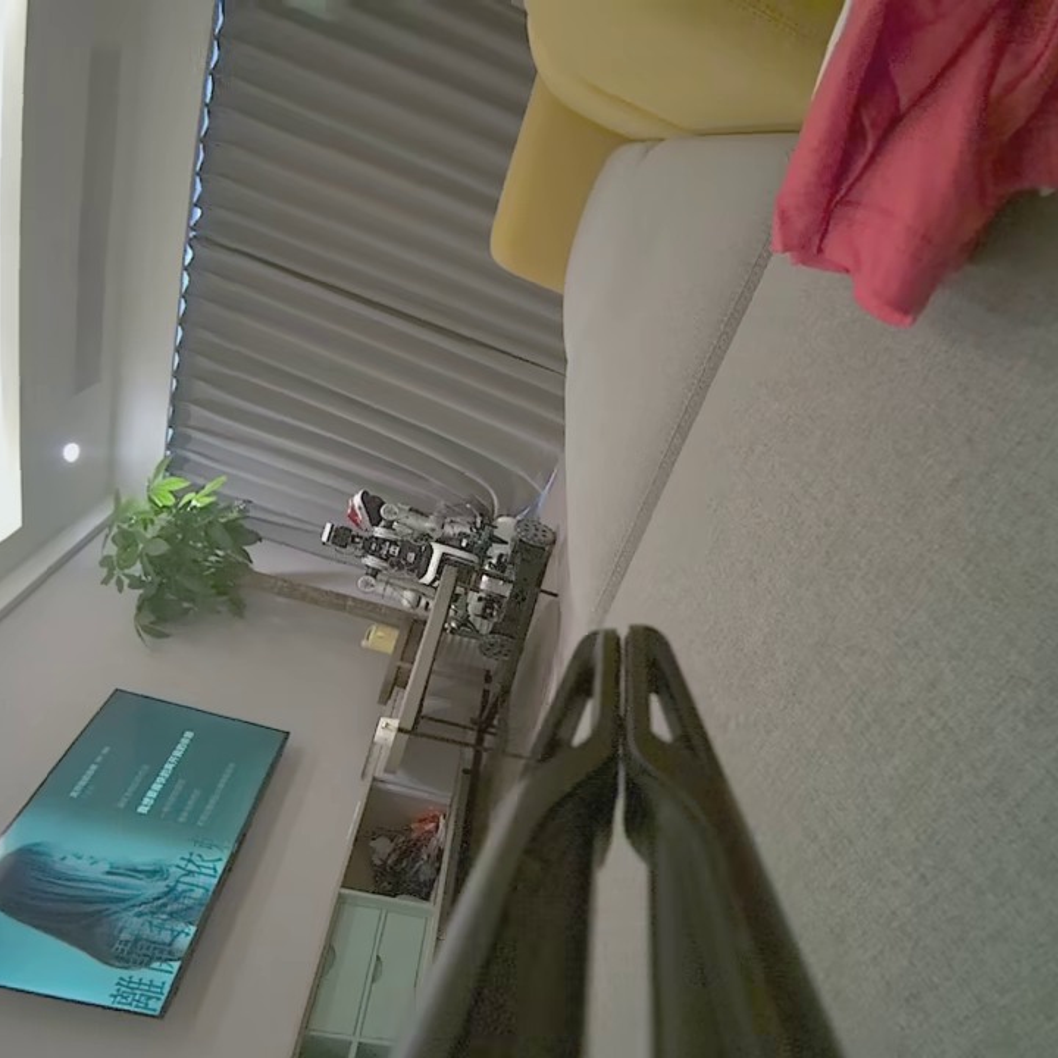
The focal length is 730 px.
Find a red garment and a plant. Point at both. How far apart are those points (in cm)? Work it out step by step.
Red garment: at (973, 108), depth: about 17.0 cm
Plant: at (177, 538), depth: about 353.5 cm
Difference across the image: about 223.0 cm
Depth difference = 353.5 - 17.0 = 336.5 cm
Distance = sqrt(difference across the image^2 + depth difference^2) = sqrt(223.0^2 + 336.5^2) = 403.7 cm
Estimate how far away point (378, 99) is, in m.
3.327
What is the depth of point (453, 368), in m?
3.983
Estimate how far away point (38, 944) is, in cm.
220.0
